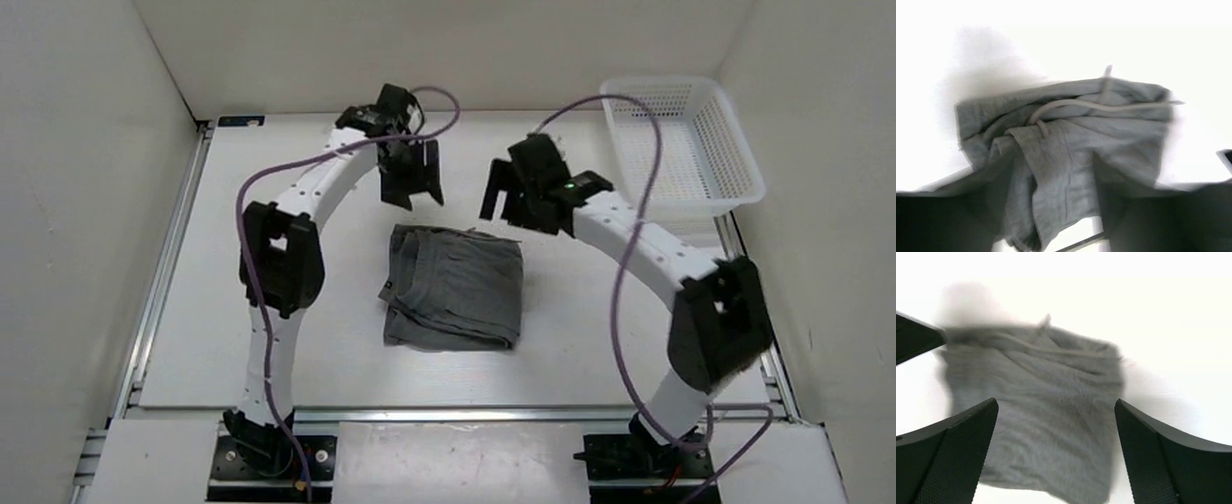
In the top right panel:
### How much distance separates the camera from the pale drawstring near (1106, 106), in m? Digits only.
0.235

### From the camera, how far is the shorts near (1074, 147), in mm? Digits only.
236

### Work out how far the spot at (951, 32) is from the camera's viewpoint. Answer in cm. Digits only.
16.3

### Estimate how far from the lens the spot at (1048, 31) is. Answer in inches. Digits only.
7.4

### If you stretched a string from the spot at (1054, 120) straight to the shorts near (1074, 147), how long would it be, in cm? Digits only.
4.0

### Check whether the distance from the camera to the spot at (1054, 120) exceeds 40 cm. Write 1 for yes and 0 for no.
0

